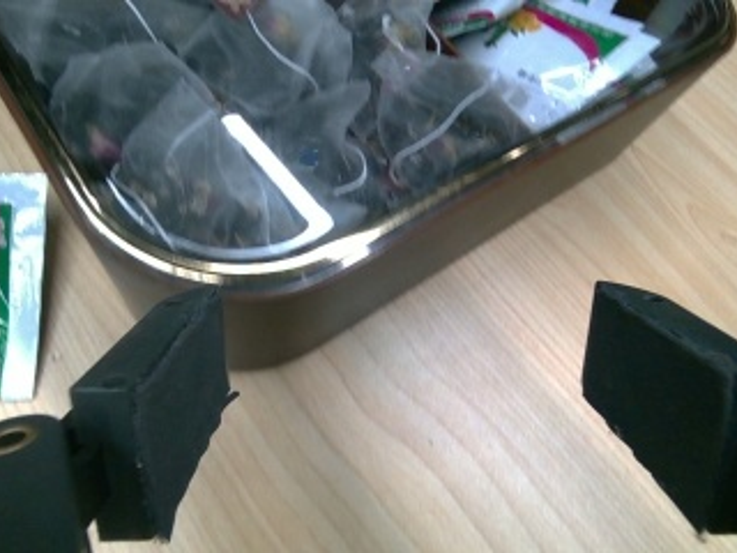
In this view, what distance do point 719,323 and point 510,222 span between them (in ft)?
0.333

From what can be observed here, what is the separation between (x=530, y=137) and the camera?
0.147 meters

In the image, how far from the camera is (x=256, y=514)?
0.476 ft

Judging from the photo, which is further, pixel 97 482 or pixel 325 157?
pixel 325 157

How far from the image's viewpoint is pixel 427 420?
16.7 centimetres

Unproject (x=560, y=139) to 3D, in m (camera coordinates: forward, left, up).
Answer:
(0.149, -0.057, 0.041)

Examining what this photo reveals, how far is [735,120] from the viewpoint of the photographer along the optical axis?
274 millimetres

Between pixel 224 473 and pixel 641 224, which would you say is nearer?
pixel 224 473

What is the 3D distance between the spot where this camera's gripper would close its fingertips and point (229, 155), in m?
0.061

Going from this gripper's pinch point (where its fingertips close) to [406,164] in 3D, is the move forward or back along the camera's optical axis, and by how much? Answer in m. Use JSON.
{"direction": "forward", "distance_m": 0.036}

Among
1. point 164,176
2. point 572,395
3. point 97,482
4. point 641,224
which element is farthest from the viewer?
point 641,224

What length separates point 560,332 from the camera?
0.193 m

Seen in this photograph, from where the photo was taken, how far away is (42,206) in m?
0.157

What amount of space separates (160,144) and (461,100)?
0.294 ft

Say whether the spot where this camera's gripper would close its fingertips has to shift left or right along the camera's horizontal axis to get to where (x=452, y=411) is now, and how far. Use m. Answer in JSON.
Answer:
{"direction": "right", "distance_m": 0.021}

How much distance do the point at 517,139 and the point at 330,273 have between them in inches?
3.33

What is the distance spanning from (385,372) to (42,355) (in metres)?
0.107

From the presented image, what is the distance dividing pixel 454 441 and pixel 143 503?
0.394 feet

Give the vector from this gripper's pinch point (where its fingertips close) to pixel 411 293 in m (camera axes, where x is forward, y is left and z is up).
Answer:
(0.073, -0.008, 0.000)

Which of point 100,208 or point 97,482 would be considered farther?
point 100,208

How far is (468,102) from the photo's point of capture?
0.156 metres

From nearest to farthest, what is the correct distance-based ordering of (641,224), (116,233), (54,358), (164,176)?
(116,233)
(164,176)
(54,358)
(641,224)

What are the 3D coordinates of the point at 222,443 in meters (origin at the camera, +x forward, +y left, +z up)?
(0.150, 0.044, -0.050)

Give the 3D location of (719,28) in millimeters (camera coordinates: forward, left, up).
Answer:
(192, -135, 95)

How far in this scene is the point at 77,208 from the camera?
0.110 m

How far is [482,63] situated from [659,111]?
0.259 ft

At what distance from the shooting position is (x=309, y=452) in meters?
0.155
